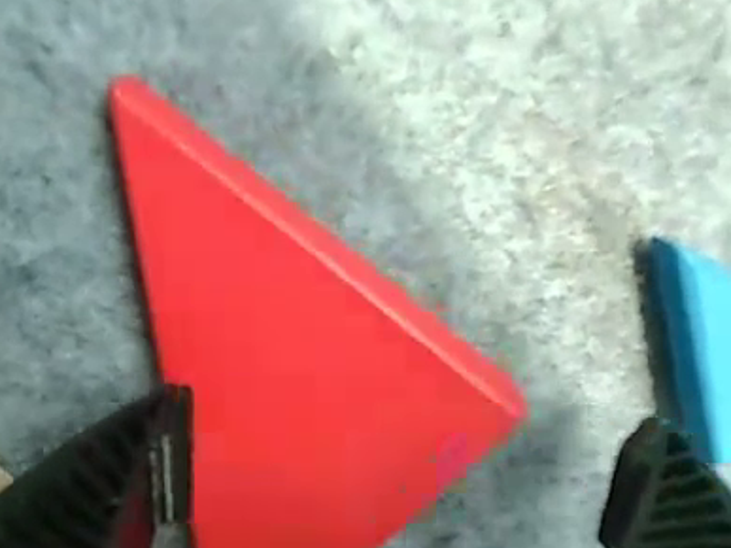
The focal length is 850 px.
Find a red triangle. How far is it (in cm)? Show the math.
Position in the image: (344, 407)
Edges: (165, 379), (445, 325)
Span in the image = √((445 - 165)² + (379 - 325)²) = 285 px
Real span ≈ 4.0 cm
Depth = focal length · real span / span in the image = 850 · 4.0 / 285 = 11.9 cm
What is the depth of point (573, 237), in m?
0.12
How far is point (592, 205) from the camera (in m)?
0.12
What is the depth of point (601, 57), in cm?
11.7
